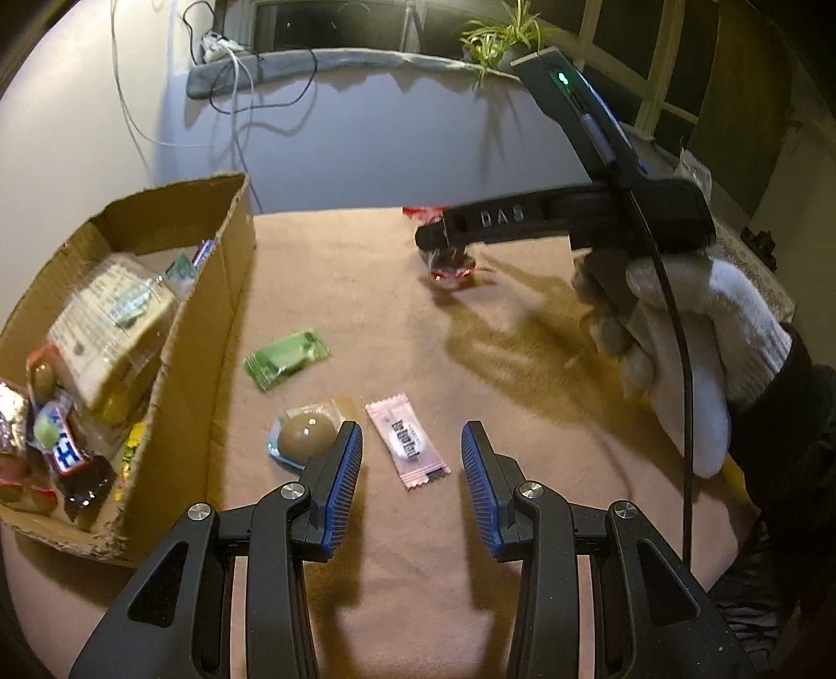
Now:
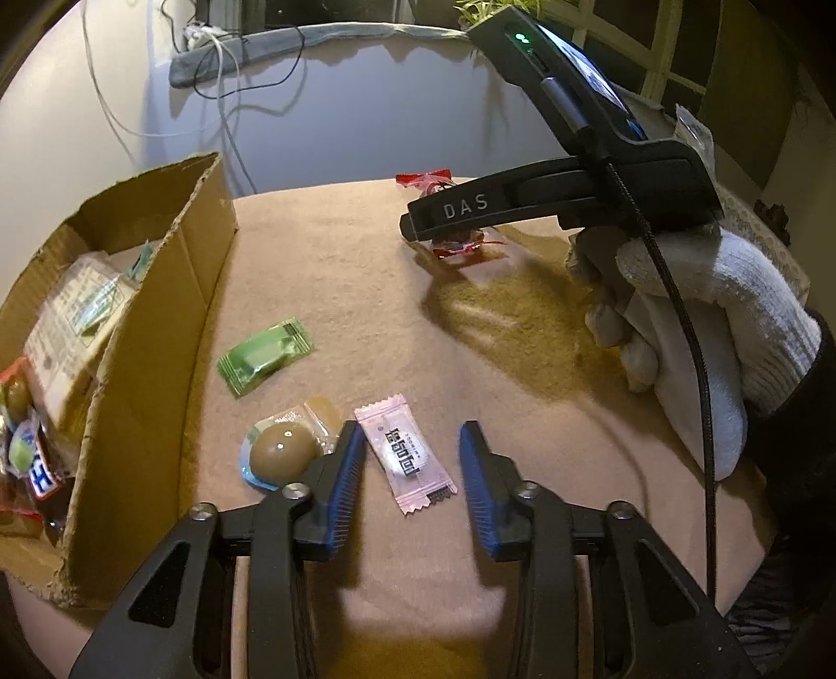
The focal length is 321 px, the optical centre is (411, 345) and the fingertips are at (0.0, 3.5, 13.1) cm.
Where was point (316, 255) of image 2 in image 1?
[330, 274]
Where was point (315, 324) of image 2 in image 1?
[330, 333]
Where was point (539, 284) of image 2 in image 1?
[522, 309]
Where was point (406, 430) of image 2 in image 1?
[409, 422]
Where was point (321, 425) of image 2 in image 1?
[340, 415]
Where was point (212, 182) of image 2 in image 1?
[242, 202]
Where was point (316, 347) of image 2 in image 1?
[332, 353]
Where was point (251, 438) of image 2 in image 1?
[282, 422]
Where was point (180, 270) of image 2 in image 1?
[217, 278]
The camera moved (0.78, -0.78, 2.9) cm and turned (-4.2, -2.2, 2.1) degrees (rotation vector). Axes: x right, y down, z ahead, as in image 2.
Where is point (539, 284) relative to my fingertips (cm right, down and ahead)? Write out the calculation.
Match in image 1: (522, 309)
Lens distortion: small
Corrected for the turn = (522, 309) rotated by (4.2, 2.2, -2.1) degrees = (536, 280)
Disparity in y = 280 − 284 = -4 px, too small to triangulate
Depth by eye ≈ 19.2 cm
Right of the camera ≈ 8.2 cm
Down from the camera ≈ -3.9 cm
From the fingertips = (right, down, depth) − fingertips = (8.2, -3.9, 19.2) − (0.0, 3.5, 13.1) = (8.2, -7.4, 6.1) cm
Would the fingertips close on that exact spot? no
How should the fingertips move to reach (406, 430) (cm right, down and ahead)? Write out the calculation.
Match in image 1: (409, 422)
Lens distortion: small
Corrected for the turn = (409, 422) rotated by (4.2, 2.2, -2.1) degrees = (424, 397)
Disparity in y = 397 − 430 = -33 px
Pixels from centre = 397 − 345 = 52 px
Depth = (focal length × move down − pixels from centre × move ahead) / disparity = (321 × (-0.78) − 52 × 2.9) / (-33) = (-250.38 − 150.8) / (-33) = -401.18 / (-33) = 12.2 cm
Right of the camera = (x − centre x) × depth / focal length = (406 − 411) × 12.2 / 321 = -0.2 cm
Down from the camera = (y − centre y) × depth / focal length = (430 − 345) × 12.2 / 321 = 3.2 cm
From the fingertips = (right, down, depth) − fingertips = (-0.2, 3.2, 12.2) − (0.0, 3.5, 13.1) = (-0.2, -0.3, -0.9) cm
Would the fingertips close on that exact spot? yes
